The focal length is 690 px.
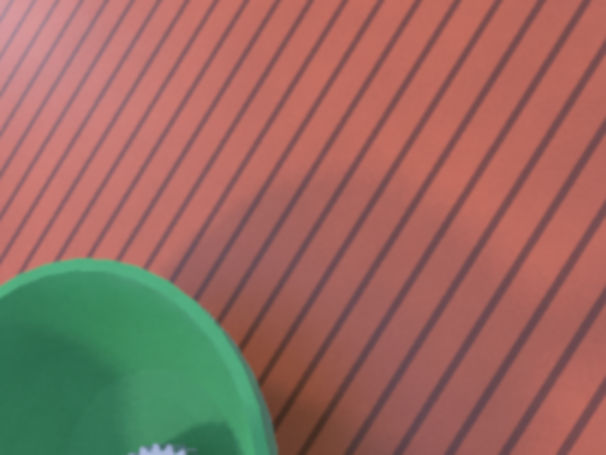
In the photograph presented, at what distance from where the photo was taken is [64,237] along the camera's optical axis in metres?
0.218

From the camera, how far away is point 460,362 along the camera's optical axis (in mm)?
166

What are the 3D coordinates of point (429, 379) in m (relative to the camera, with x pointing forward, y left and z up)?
(0.168, -0.031, -0.037)

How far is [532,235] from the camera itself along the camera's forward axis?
16.8 centimetres

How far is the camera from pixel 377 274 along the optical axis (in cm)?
17.9

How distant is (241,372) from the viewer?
142 mm

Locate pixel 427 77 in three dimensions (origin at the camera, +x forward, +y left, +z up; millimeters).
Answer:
(187, -34, 40)

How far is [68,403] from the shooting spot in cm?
19.4

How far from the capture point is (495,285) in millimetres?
168

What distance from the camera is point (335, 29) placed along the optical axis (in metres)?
0.201
